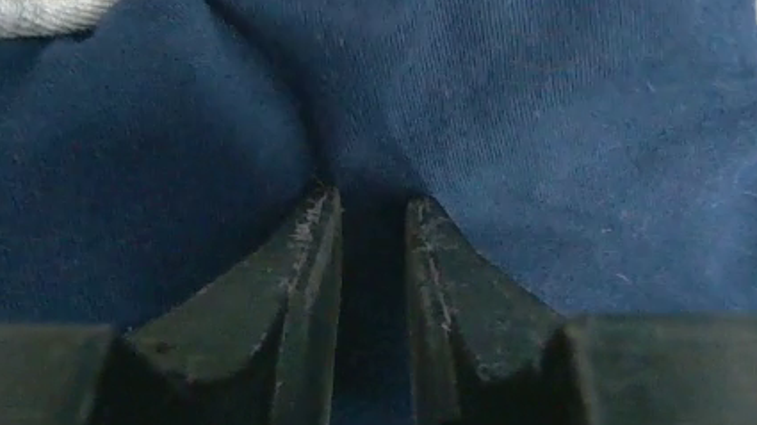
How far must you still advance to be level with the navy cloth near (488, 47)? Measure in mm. 12 mm
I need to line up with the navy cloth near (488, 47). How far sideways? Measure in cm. right: 2 cm
